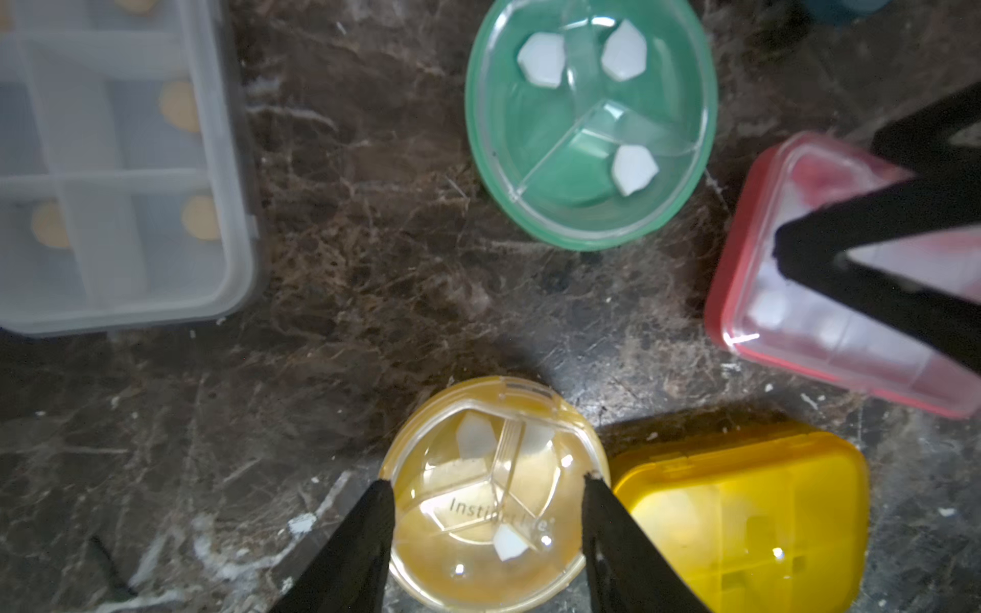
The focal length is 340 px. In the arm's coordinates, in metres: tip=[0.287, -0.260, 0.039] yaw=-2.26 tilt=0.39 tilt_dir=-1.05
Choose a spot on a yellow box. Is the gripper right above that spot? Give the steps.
Yellow box: at (751, 503)
Going straight down, the gripper lands at: (479, 468)
Offset right in the picture ≈ 0.094 m
Offset up in the picture ≈ -0.017 m
Picture right, in the arm's axes = (cos(yaw), sin(yaw)) = (cos(-2.26), sin(-2.26)) = (-0.636, -0.772)
Picture up, in the arm's axes = (-sin(yaw), cos(yaw)) = (0.772, -0.636)
Move = offset right × picture right + offset up × picture up = 0.094 × (-0.636, -0.772) + (-0.017) × (0.772, -0.636) = (-0.073, -0.062) m
New position = tip + move = (0.287, -0.260) + (-0.073, -0.062) = (0.214, -0.322) m
Distance to move = √((-0.073)² + (-0.062)²) = 0.096 m
Lined up (within 0.02 m)? 0.096 ≥ 0.02, so no
